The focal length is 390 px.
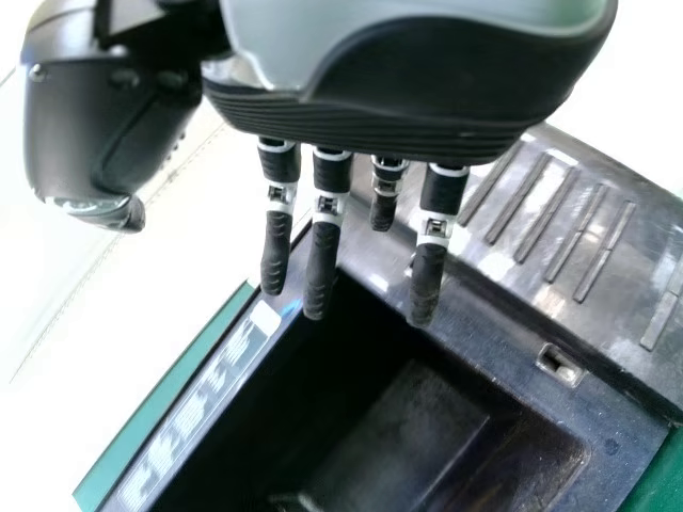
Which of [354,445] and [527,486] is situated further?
[354,445]

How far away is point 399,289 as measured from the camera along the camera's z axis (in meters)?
0.236

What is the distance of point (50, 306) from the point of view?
2.802 feet

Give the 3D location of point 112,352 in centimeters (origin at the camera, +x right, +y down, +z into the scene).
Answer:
(-57.7, 28.8, 78.2)

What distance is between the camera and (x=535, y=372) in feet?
0.626

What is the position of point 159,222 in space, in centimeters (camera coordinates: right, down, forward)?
(-50.9, -2.1, 93.1)

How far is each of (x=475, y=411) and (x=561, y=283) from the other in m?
0.356

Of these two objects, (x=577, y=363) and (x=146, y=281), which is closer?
(x=577, y=363)

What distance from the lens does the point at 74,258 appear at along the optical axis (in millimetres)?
884

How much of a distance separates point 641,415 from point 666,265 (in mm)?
82

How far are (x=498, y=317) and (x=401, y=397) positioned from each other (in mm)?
334

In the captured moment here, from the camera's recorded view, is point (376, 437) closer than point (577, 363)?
No

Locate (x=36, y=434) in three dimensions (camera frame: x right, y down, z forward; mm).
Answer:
(-850, 543, 715)

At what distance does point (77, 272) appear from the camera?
906 mm

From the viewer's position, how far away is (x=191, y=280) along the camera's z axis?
32.54 inches

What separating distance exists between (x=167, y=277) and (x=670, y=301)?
0.921 metres

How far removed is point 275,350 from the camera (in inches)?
9.41

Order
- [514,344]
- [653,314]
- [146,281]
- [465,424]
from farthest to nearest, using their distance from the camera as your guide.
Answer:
[146,281] → [465,424] → [514,344] → [653,314]

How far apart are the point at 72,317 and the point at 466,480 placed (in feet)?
3.316

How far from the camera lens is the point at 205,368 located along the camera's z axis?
238 millimetres

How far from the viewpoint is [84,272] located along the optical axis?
36.44 inches

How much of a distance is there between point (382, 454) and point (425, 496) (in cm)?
8.1

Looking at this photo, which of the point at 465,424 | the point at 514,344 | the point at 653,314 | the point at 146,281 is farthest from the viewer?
the point at 146,281
